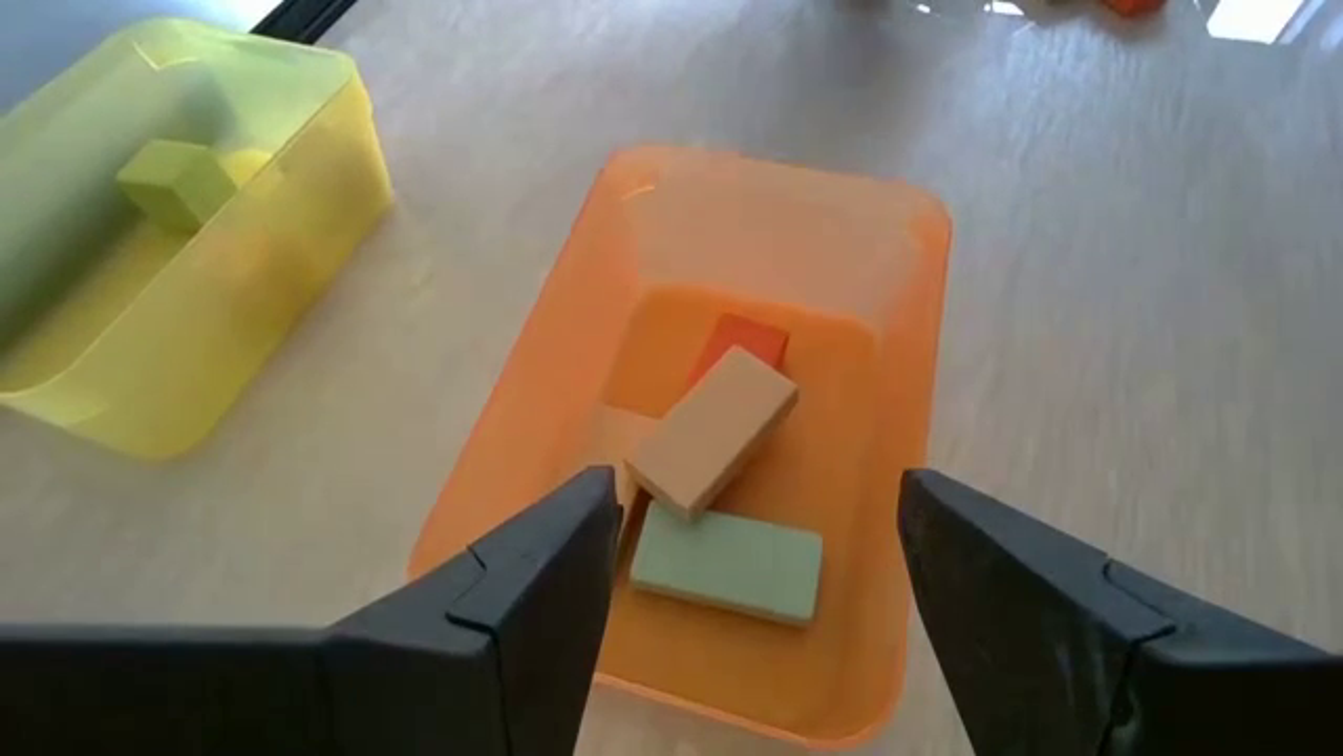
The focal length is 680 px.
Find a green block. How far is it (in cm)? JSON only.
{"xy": [735, 563], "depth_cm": 22.2}
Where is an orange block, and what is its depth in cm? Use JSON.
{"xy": [739, 332], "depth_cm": 27.3}
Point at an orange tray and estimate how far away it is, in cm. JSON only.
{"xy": [716, 232], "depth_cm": 27.4}
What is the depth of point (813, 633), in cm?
22.6
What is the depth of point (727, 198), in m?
0.260
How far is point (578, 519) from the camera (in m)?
0.085
